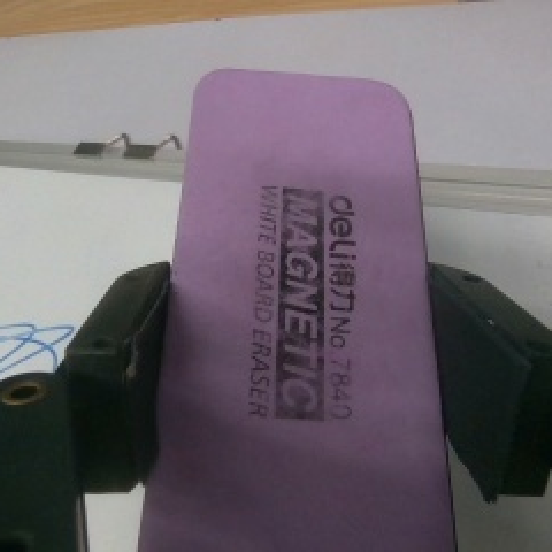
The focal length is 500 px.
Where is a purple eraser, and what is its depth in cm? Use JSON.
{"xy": [302, 465], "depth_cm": 7.4}
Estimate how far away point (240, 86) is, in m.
0.101
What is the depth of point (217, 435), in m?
0.077
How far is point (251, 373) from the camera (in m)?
0.080
